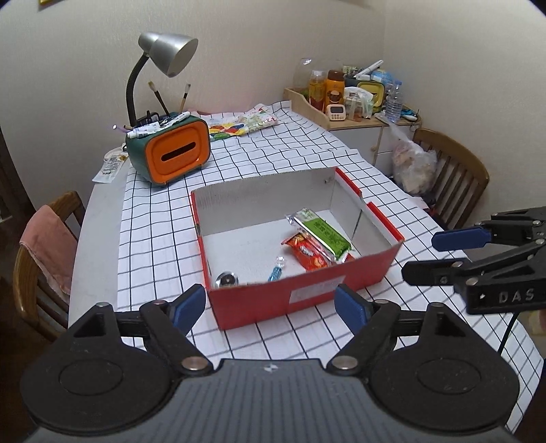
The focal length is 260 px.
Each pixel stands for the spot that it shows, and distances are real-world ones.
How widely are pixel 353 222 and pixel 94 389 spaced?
46.6 cm

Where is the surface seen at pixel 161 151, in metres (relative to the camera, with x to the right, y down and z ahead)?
(-0.258, -0.179, 0.554)

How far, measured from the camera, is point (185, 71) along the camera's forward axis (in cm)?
82.1

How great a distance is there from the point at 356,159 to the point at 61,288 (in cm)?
94.9

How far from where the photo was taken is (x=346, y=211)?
478mm

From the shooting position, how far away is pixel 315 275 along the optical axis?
0.998 ft

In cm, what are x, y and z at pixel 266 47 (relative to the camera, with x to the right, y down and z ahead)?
(-1.6, -74.4, 87.1)

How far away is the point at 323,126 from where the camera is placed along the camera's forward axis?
2.868 ft

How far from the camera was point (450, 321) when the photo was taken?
7.2cm

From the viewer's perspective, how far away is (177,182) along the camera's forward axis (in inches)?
24.87

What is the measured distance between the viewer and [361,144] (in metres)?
0.971

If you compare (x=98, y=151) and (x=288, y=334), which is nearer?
(x=288, y=334)

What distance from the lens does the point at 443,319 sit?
0.249 ft

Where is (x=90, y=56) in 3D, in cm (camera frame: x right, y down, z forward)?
(-65.6, -62.3, 59.4)

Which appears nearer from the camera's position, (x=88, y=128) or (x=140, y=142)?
(x=140, y=142)

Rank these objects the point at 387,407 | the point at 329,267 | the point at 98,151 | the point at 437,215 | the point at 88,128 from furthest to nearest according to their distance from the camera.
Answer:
the point at 437,215 → the point at 98,151 → the point at 88,128 → the point at 329,267 → the point at 387,407

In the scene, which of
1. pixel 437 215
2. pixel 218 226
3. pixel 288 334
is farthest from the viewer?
pixel 437 215

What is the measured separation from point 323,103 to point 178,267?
838mm

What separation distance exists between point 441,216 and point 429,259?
786mm

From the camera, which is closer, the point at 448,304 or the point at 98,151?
the point at 448,304

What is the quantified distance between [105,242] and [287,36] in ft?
3.362

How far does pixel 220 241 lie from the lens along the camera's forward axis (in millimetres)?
480

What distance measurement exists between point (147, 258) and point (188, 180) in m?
0.265
